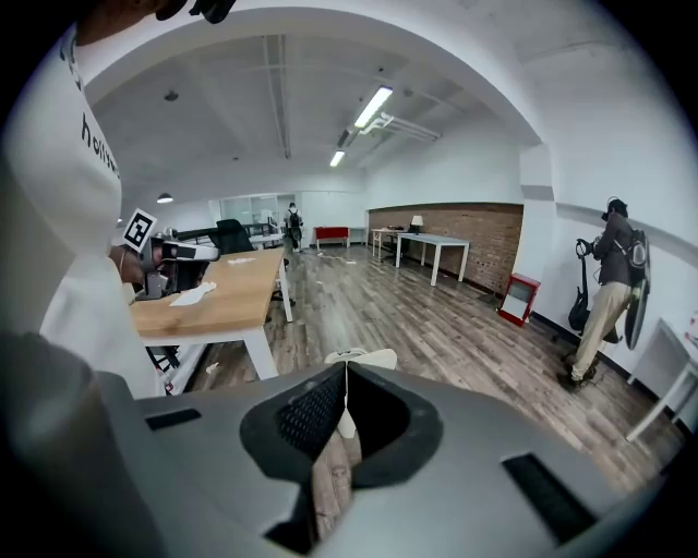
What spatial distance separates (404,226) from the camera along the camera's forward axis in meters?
4.317

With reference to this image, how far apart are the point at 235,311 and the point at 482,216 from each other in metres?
3.325

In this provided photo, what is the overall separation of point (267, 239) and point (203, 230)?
1045 millimetres

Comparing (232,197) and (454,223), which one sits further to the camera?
(232,197)

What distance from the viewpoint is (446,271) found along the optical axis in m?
3.131

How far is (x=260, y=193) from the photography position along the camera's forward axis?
16.549 feet

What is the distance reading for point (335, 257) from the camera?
4.469 m

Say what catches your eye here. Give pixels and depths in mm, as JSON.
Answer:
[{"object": "bin", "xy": [365, 356], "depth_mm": 442}]

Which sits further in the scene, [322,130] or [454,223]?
[322,130]

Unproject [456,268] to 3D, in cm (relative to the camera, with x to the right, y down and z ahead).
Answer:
(214.0, -27.8, 287.8)

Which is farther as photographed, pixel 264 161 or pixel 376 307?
pixel 264 161

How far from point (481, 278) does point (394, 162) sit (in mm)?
3826

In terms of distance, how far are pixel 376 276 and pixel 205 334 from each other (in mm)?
2846

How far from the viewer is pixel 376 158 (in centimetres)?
472.3

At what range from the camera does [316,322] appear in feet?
5.504

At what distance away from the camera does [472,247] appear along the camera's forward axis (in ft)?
8.108

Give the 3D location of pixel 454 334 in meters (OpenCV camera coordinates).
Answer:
(1.064, 0.508, 1.433)

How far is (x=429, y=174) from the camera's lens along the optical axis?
2973 millimetres
